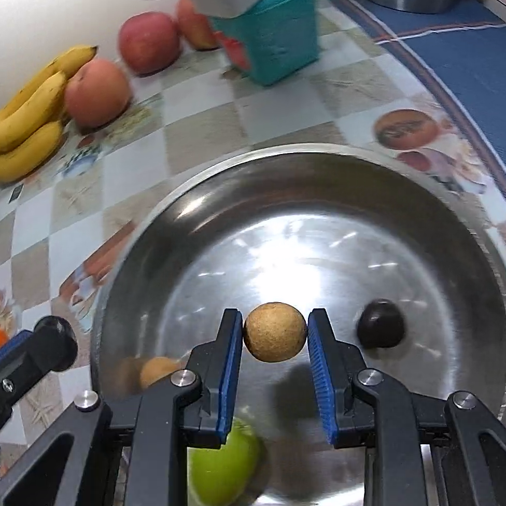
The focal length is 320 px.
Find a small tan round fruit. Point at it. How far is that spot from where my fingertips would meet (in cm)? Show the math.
Where the fingertips would meet: at (273, 324), depth ≈ 12.9 cm
Small tan round fruit: at (273, 328), depth ≈ 11.2 cm
Ahead = object depth - fingertip depth = 11.2 - 12.9 = -1.7 cm
Right of the fingertips ≈ 0.0 cm
Down from the fingertips ≈ -0.3 cm
Straight-line distance = sqrt(ahead^2 + right^2 + down^2) = sqrt((-1.7)^2 + 0.0^2 + (-0.3)^2) = 1.7 cm
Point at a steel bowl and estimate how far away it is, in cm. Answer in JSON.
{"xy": [334, 227], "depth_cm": 19.0}
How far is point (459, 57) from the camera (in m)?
0.233
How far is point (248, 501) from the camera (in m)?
0.132
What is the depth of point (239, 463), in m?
0.123
